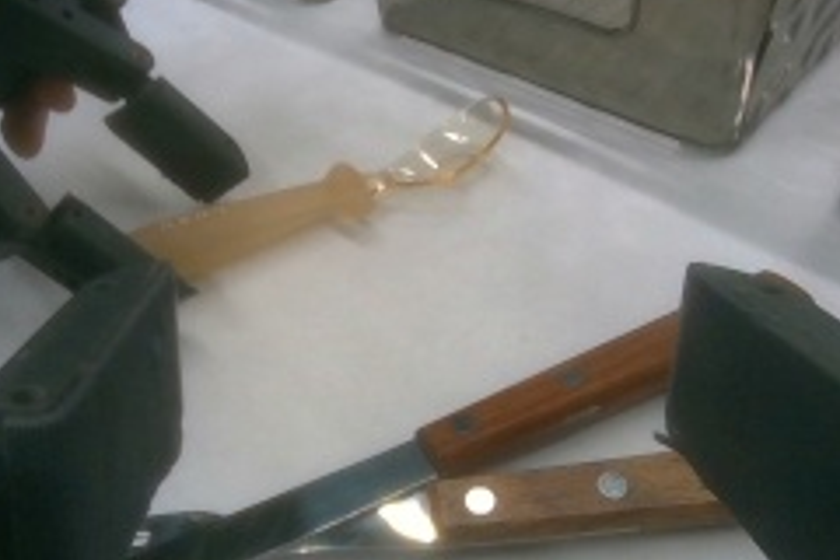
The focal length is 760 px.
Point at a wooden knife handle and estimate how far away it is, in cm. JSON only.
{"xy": [638, 491], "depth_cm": 15.1}
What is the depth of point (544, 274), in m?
0.210
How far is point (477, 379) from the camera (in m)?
0.190
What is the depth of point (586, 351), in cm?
17.5
